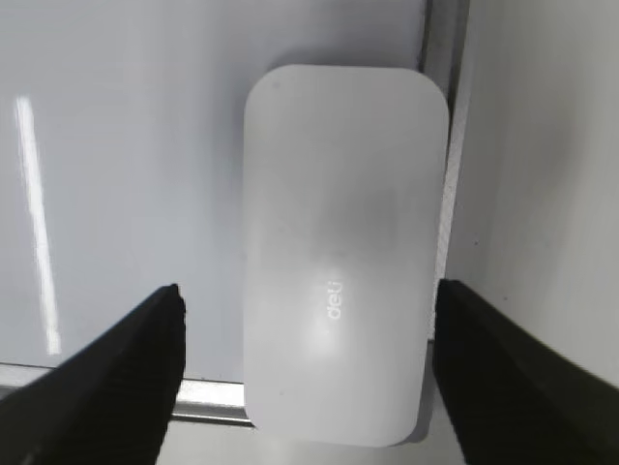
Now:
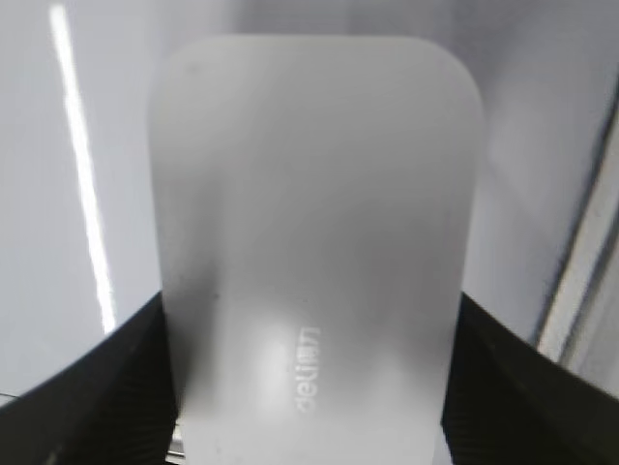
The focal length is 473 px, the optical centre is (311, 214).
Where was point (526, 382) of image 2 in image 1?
on the gripper
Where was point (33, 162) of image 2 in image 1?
out of view
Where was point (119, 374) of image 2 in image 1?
on the gripper
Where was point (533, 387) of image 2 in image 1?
on the gripper
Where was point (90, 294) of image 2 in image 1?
out of view
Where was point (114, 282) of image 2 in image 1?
out of view
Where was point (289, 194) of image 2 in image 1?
out of view
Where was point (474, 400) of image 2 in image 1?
on the gripper
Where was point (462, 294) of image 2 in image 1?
on the gripper
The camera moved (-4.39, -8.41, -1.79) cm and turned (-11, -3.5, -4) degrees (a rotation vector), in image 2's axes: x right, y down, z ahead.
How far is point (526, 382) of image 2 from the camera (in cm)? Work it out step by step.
Same point in image 1: it moves with the camera, so can't triangulate
Depth by eye ≈ 7.5 cm
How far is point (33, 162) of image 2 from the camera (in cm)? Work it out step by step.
Same point in image 1: out of view, so can't triangulate
Depth by eye ≈ 18.6 cm
